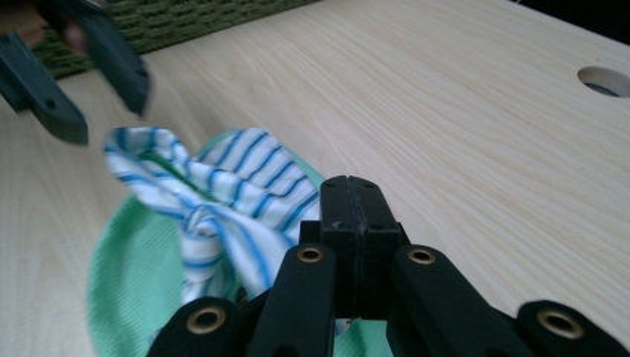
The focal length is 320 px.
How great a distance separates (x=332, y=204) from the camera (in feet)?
0.277

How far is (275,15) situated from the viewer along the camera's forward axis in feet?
1.241

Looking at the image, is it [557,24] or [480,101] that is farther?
[557,24]

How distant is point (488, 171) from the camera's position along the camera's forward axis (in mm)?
227

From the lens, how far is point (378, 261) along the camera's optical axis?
0.073m

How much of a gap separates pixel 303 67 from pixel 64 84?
222 millimetres

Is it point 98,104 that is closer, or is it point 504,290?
point 504,290

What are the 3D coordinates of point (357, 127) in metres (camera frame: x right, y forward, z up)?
(0.034, 0.256, 0.040)

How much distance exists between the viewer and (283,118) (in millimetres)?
262

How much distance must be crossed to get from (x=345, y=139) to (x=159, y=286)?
6.20 inches

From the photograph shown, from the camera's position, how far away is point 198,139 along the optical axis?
0.248 metres

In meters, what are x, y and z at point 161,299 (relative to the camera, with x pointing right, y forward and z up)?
(-0.082, 0.171, -0.065)

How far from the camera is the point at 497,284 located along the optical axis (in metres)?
0.177

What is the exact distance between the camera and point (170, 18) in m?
0.316

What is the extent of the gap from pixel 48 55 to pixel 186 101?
130 mm

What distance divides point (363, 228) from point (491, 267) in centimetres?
14.7

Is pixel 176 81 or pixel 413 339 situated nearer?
pixel 413 339

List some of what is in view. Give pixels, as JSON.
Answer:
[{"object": "striped cloth", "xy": [223, 201]}]
